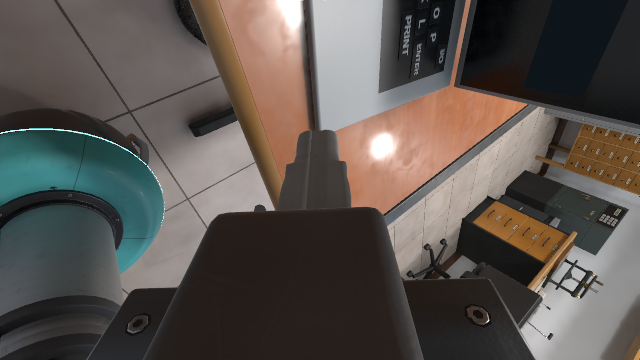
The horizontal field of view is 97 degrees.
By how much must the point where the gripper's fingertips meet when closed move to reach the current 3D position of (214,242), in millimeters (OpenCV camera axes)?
(-16, 31, -122)

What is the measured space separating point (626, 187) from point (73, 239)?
439.0 centimetres

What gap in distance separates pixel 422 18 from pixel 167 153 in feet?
2.925

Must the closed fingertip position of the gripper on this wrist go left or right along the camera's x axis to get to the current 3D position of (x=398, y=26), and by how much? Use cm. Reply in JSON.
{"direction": "right", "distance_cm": 8.8}

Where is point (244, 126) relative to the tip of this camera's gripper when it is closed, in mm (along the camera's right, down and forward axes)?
(-74, -32, 117)

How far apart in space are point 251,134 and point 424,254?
2820 mm

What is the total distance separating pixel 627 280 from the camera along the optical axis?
2.768 meters

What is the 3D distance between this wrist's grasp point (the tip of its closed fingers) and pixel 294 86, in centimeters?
14.2

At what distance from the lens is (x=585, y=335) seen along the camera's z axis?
2.499 metres

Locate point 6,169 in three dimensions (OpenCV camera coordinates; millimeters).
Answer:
(-486, -16, 444)

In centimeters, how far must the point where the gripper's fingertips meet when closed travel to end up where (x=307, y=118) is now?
15.4

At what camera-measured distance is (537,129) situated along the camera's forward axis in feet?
10.381

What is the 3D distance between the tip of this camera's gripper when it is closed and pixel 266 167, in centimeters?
15.9

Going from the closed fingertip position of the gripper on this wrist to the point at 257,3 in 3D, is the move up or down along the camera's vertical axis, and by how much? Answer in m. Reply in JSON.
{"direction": "up", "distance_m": 0.123}

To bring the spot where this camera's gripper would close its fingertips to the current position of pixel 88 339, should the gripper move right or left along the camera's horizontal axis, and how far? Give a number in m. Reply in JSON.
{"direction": "left", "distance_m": 0.256}

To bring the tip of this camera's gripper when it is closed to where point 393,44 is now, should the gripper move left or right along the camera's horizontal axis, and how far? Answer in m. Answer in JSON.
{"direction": "right", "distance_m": 0.084}

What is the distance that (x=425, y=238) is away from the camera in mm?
2616

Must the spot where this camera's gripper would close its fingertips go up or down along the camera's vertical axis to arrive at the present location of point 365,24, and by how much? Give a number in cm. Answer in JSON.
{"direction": "up", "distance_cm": 13.7}

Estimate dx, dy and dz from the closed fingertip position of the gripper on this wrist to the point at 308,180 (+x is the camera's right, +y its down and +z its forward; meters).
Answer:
(-0.004, 0.022, -0.048)

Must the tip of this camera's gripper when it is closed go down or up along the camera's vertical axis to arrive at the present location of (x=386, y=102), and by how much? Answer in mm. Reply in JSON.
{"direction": "up", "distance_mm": 76}
